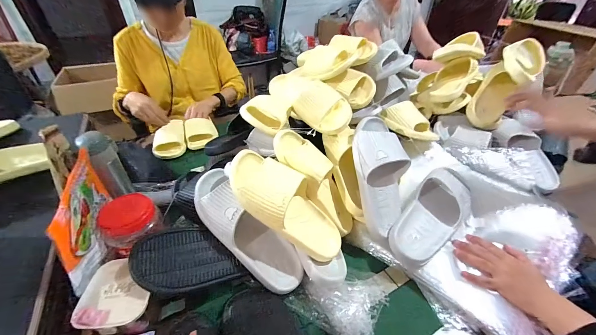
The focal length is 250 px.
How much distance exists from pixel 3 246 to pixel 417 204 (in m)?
0.908

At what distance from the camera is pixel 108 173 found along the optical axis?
0.499 m

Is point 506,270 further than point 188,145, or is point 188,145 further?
point 188,145

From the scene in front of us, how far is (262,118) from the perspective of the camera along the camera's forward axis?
1.778 feet

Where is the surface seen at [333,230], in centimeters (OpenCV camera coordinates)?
(6.9, 12.3, 49.3)

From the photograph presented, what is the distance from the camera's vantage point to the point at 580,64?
1.079m

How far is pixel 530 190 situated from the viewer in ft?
1.848

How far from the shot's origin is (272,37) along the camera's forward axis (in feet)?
7.709

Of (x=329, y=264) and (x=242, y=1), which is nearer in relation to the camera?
(x=329, y=264)

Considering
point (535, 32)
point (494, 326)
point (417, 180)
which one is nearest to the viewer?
point (494, 326)

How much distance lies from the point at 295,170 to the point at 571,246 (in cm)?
55.6

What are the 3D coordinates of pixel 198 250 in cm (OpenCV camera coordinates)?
(-18.1, 15.0, 46.1)

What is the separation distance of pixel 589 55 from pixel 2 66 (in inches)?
93.87

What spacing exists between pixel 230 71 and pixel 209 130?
1.135 feet

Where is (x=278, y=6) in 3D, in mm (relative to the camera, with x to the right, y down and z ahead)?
(-169, -1397, 2201)

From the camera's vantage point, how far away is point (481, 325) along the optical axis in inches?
16.14

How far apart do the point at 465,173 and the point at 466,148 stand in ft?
0.258

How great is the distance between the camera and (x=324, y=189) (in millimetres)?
565

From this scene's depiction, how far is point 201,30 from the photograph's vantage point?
3.135ft

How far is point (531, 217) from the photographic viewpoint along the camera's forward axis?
1.715 ft

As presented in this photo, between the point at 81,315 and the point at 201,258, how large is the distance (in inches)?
7.11

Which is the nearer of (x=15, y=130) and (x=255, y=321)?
(x=255, y=321)

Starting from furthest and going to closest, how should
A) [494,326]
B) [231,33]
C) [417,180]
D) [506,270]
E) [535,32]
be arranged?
[231,33] > [535,32] > [417,180] > [506,270] > [494,326]
